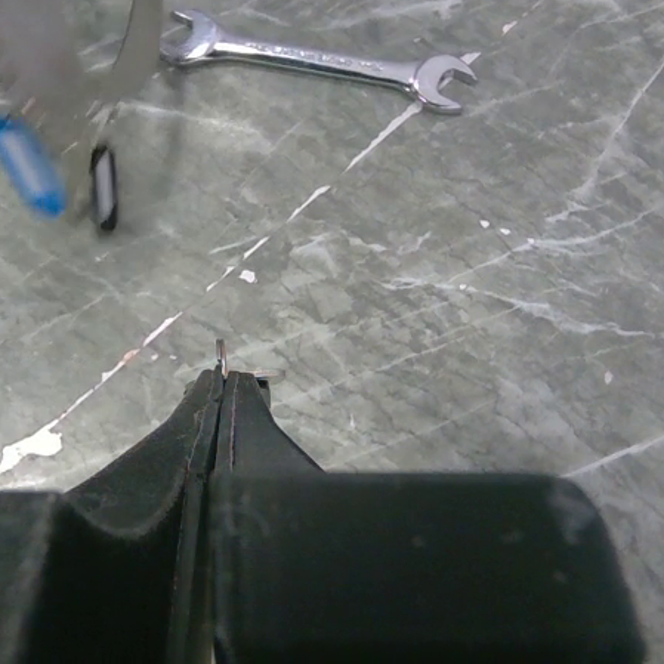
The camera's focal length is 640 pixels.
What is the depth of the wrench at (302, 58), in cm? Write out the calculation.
Actual span: about 13.9 cm
Endpoints: (188, 38), (441, 83)
Apparent span = sqrt((441 - 188)^2 + (83 - 38)^2) = 257 px
Distance from the camera = focal length * actual span / apparent span = 640 * 13.9 / 257 = 34.6 cm
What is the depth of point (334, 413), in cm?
30.2
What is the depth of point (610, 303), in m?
0.310
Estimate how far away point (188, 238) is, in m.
0.326
